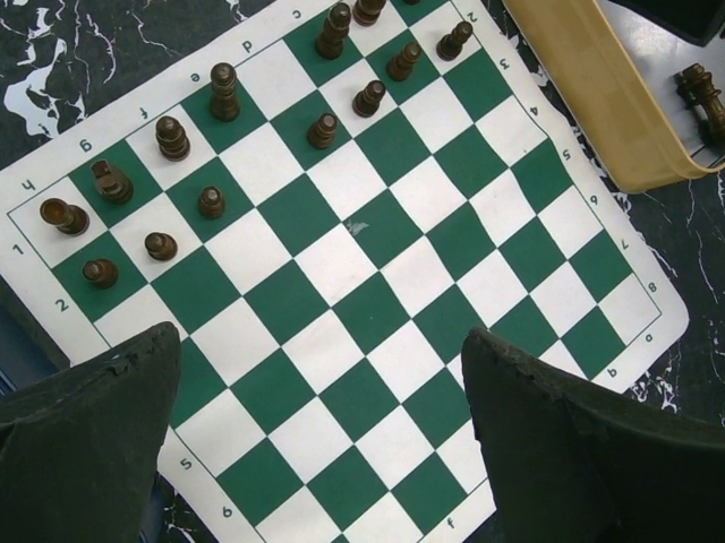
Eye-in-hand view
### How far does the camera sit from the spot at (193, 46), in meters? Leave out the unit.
0.28

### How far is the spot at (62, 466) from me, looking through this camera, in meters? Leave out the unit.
0.08

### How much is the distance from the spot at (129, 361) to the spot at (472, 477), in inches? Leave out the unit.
10

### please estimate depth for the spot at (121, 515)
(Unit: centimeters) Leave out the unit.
10

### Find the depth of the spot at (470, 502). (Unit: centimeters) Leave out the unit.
31

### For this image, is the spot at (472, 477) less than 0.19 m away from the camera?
No.

